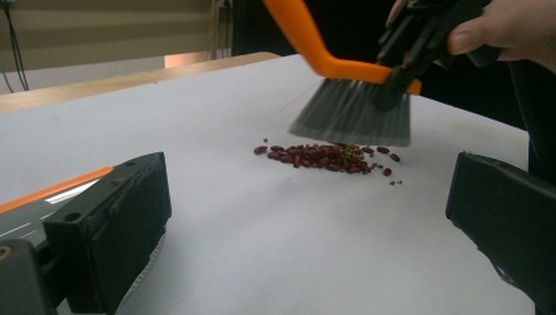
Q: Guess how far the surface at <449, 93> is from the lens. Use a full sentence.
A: The camera is separated from the surface at <449, 93> by 30.4 in.
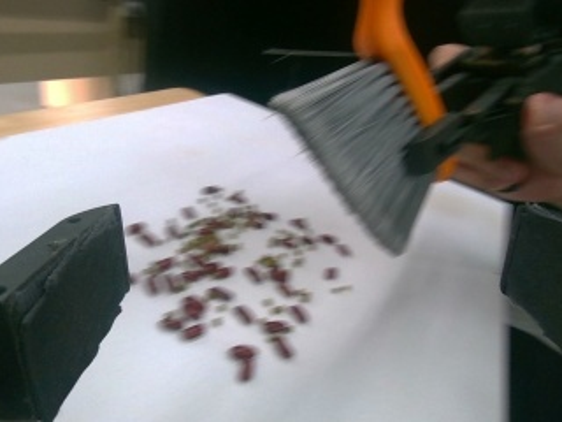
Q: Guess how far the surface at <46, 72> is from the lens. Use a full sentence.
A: The camera is separated from the surface at <46, 72> by 57.3 in.
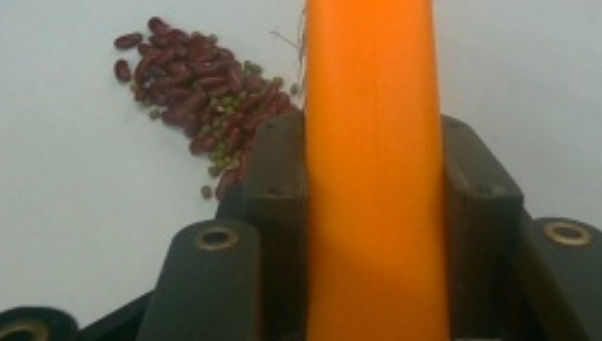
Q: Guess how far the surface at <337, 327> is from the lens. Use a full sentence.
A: The camera is separated from the surface at <337, 327> by 2.9 in.
